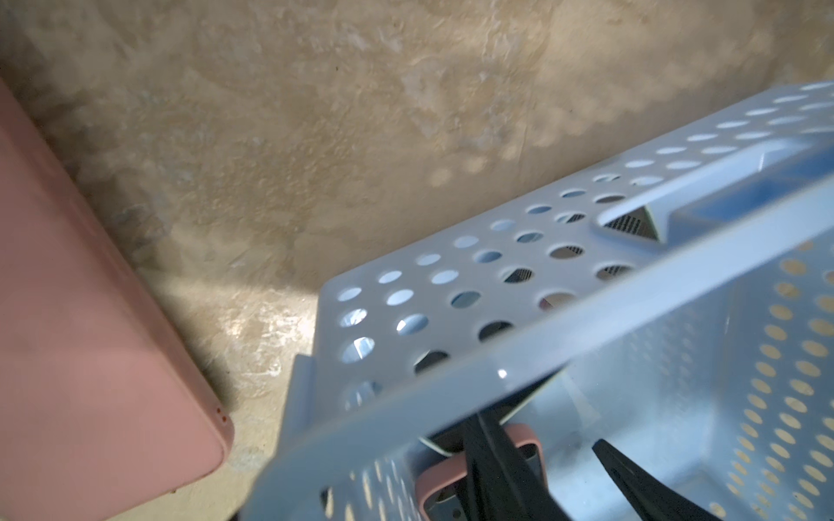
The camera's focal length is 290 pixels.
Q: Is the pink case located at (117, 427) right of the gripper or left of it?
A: Left.
